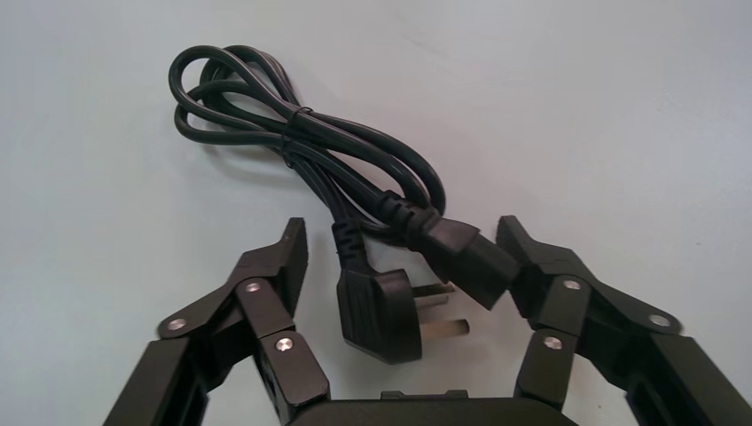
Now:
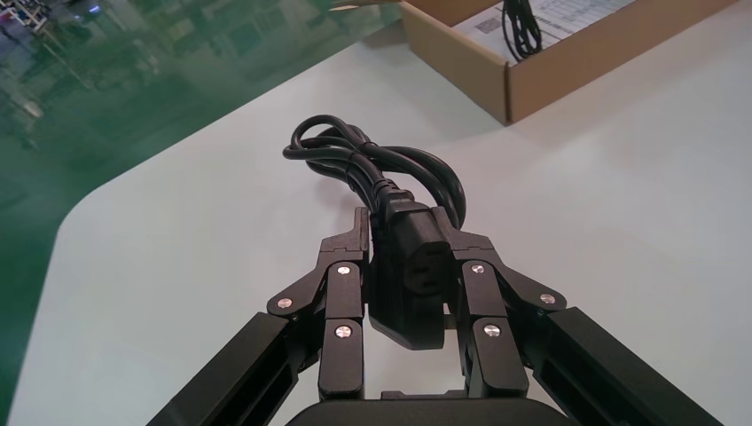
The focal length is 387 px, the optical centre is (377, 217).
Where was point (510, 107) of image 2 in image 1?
out of view
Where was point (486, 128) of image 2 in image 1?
out of view
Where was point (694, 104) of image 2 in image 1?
out of view
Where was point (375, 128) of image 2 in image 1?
out of view
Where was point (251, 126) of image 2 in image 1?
out of view
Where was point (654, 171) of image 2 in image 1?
out of view
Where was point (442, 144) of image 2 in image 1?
out of view
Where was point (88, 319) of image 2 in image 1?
out of view
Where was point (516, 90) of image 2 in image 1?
out of view
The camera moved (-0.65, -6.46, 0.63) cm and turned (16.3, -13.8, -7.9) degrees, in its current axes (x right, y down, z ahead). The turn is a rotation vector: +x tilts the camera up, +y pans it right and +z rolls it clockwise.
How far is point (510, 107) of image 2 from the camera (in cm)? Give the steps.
Same point in image 1: out of view, so can't triangulate
Estimated depth ≈ 28.7 cm
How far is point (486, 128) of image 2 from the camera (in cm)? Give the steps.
Same point in image 1: out of view, so can't triangulate
Estimated depth ≈ 30.1 cm
